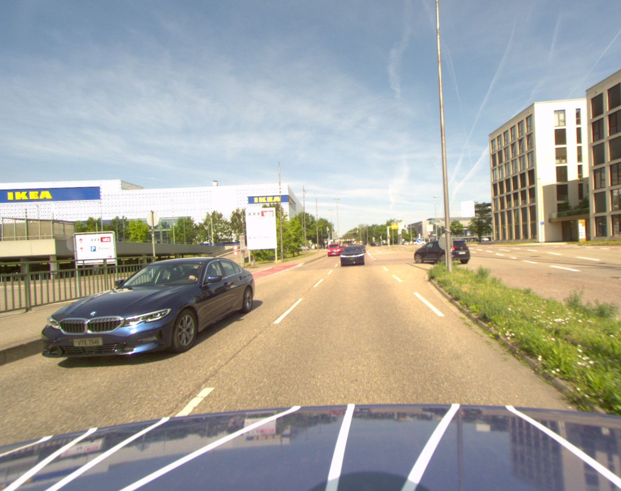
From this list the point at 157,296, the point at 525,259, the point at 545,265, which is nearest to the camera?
the point at 157,296

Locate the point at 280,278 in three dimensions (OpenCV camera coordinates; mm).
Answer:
(-1637, 1957, 18815)

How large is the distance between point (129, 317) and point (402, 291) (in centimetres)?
763

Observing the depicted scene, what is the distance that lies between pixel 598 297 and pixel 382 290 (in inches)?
238

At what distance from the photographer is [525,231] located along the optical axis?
5817 cm

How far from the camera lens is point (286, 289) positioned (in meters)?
13.0

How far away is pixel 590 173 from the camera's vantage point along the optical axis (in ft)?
136

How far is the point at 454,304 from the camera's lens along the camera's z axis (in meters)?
6.95

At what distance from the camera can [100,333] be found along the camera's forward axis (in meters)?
4.50

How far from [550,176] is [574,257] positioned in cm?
4491

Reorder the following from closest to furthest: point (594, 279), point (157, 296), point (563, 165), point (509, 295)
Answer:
point (157, 296)
point (509, 295)
point (594, 279)
point (563, 165)

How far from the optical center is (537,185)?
53802mm

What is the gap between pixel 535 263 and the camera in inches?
674

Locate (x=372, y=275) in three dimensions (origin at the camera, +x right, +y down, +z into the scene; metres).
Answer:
(3.33, 1.59, 15.89)

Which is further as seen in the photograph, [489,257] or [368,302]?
[489,257]

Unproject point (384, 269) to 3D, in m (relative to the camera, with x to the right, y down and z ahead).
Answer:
(4.65, 1.52, 18.54)

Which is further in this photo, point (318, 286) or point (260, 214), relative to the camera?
point (260, 214)

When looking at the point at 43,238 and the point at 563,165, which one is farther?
the point at 563,165

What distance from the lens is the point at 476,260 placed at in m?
21.3

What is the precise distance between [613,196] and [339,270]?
44.9 meters

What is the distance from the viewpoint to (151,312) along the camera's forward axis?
4890 millimetres

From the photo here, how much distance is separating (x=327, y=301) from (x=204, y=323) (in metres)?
4.36

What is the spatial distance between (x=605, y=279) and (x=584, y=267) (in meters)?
5.13
